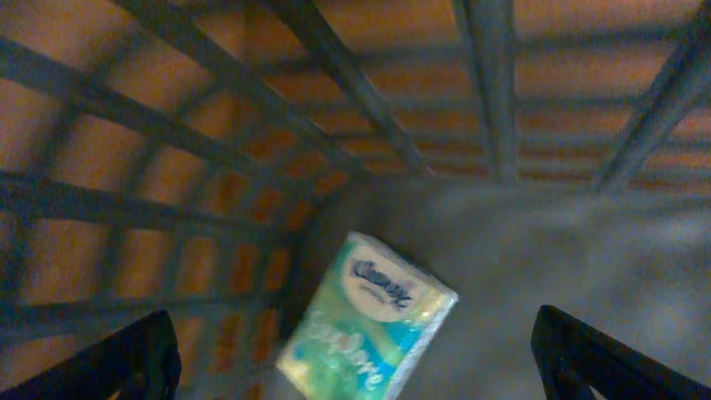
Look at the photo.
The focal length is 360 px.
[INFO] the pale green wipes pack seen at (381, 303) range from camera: 149 mm.
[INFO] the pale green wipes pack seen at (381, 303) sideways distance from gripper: Right 11 mm.
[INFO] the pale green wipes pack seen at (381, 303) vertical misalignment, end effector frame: Down 32 mm.
